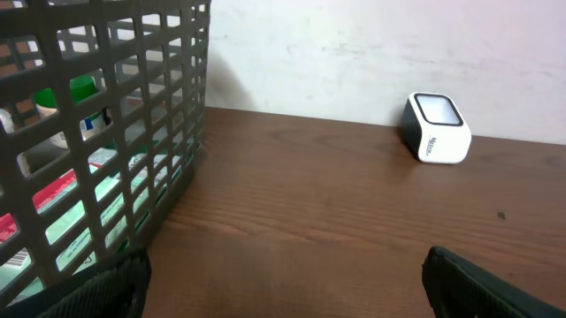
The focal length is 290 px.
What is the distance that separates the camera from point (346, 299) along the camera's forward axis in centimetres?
26.6

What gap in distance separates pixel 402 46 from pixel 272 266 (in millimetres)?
464

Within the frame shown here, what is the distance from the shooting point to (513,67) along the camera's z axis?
542 mm

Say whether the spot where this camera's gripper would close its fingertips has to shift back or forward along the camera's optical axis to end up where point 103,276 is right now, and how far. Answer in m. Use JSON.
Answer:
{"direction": "back", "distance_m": 0.020}

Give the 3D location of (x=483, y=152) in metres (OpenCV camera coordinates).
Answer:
(0.382, -0.014, 0.549)

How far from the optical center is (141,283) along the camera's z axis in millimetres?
97

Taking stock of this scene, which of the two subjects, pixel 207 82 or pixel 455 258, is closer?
pixel 455 258

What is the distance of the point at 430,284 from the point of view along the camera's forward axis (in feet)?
0.301

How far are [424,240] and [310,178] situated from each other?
16.8 centimetres

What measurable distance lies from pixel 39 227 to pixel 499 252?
1.389ft

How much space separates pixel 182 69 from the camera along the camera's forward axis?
27.6cm

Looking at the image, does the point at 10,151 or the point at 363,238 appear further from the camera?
the point at 363,238

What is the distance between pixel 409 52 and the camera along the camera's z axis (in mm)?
538

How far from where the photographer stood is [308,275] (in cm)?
28.3

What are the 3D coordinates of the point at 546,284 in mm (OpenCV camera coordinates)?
(273, 131, 297)

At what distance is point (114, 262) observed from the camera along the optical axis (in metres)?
0.080

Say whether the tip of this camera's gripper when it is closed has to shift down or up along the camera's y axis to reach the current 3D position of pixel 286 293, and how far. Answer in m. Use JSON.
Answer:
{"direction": "down", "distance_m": 0.091}

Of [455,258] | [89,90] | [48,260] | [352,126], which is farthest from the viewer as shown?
[352,126]

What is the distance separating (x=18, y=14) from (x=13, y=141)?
0.051 meters

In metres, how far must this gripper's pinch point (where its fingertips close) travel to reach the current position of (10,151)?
0.123

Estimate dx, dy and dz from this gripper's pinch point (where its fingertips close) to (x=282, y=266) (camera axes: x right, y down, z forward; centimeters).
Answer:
(-0.2, 7.4, 19.5)

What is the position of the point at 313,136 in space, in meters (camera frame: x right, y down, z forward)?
(0.053, -0.043, 0.542)

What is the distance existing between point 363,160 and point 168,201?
0.311 m

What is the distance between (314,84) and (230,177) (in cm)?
28.3

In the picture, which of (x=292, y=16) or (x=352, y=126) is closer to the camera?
(x=292, y=16)

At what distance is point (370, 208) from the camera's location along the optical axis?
1.244ft

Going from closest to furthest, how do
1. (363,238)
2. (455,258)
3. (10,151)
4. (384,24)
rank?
(455,258), (10,151), (363,238), (384,24)
